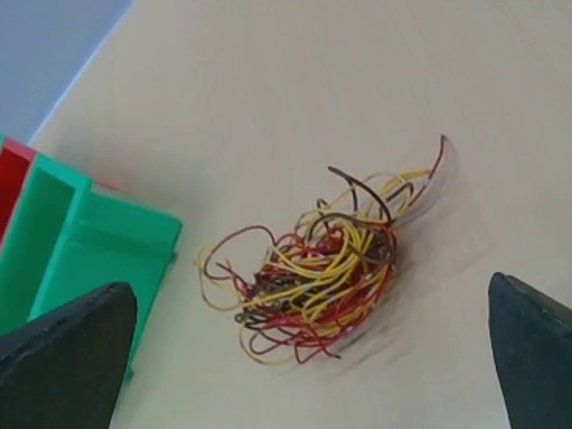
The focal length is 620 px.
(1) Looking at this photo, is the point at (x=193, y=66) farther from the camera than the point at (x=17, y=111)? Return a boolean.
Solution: false
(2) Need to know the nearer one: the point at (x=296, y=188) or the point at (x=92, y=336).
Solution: the point at (x=92, y=336)
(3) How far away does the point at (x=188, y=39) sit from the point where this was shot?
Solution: about 541 millimeters
